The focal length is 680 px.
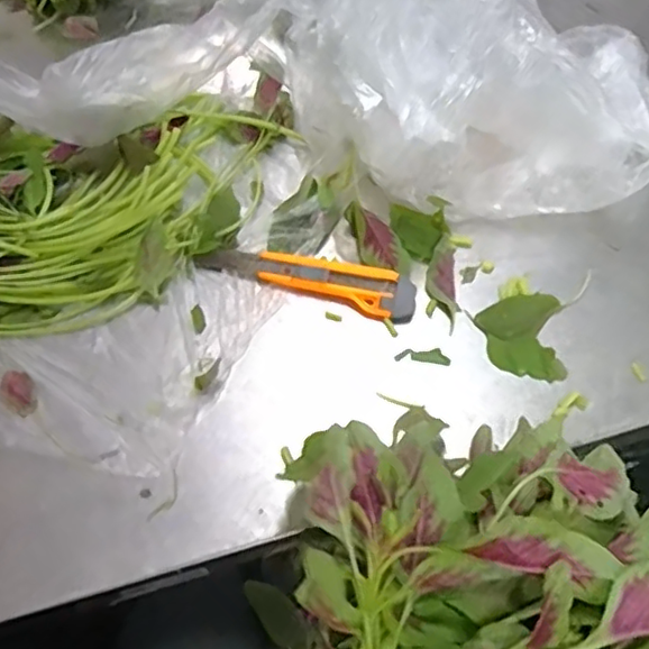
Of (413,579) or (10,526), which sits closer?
(413,579)

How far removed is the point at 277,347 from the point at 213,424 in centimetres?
8.2

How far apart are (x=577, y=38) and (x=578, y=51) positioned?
0.044ft

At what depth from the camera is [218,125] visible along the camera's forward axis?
697mm

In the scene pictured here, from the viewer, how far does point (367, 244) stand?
599mm

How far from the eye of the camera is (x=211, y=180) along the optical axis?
64.6 cm

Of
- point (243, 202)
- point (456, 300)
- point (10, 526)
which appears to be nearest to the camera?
point (10, 526)

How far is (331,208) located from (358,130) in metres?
0.104

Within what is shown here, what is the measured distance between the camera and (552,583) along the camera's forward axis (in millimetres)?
345

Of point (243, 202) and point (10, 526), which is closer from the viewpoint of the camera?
point (10, 526)

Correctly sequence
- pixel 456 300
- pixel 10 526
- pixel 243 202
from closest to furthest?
pixel 10 526, pixel 456 300, pixel 243 202

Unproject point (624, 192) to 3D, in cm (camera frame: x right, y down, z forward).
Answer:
(26.9, -11.9, 60.4)

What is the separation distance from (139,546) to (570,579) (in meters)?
0.292

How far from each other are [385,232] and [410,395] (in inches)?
6.03

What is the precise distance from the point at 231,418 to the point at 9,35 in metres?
0.624

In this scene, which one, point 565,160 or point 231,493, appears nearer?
point 231,493

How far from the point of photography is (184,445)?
524 mm

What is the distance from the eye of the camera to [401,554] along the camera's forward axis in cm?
37.5

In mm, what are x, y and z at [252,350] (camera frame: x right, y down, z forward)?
(-60, 21, 564)

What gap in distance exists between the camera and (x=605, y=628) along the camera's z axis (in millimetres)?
344

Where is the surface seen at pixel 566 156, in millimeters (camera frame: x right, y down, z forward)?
(227, -158, 630)

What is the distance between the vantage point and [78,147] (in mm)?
637

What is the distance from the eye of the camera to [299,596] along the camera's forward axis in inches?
13.89
